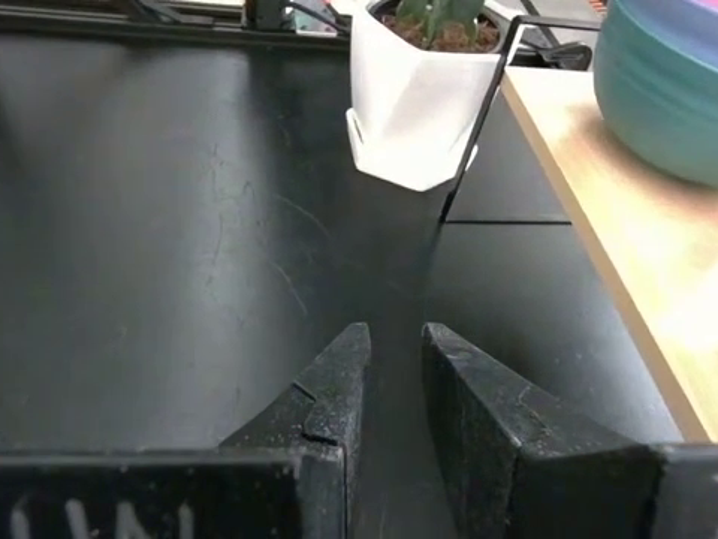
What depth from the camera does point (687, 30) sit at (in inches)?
8.08

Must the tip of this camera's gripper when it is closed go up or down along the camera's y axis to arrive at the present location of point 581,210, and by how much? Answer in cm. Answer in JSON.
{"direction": "up", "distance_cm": 4.9}

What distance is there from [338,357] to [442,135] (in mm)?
361

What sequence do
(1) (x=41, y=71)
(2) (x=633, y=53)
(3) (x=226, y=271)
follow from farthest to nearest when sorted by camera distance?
(1) (x=41, y=71) > (3) (x=226, y=271) > (2) (x=633, y=53)

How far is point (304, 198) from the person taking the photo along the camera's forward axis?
43.8 cm

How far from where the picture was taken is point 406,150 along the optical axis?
43.5 centimetres

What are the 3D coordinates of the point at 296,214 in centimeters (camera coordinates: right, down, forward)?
(-5.4, -4.7, 42.2)

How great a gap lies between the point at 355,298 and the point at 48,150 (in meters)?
0.311

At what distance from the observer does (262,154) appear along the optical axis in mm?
469

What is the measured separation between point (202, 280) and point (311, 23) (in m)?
0.418

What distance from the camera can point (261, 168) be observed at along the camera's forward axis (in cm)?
45.6

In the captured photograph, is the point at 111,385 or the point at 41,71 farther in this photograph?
the point at 41,71

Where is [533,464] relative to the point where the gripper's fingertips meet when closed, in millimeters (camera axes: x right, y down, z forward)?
(10, 4, -51)

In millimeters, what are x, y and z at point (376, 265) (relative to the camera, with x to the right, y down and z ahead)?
(14, -3, 397)

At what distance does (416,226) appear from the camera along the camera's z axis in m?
0.431

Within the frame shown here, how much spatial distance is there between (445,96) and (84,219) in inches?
11.91

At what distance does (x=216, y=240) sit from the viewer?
15.48 inches

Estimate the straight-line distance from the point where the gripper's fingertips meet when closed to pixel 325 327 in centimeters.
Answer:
24.8

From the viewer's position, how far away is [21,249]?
1.194 ft

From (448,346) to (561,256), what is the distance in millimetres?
377

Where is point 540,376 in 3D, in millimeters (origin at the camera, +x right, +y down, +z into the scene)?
(131, 77, 349)

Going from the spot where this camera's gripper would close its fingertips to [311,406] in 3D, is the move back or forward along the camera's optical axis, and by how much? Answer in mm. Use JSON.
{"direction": "back", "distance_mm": 40}

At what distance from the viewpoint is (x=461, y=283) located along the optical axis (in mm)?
396

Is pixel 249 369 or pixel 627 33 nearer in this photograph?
pixel 627 33

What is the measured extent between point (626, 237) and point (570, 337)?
162 mm

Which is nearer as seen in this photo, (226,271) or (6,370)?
(6,370)

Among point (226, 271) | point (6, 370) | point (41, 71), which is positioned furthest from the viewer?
point (41, 71)
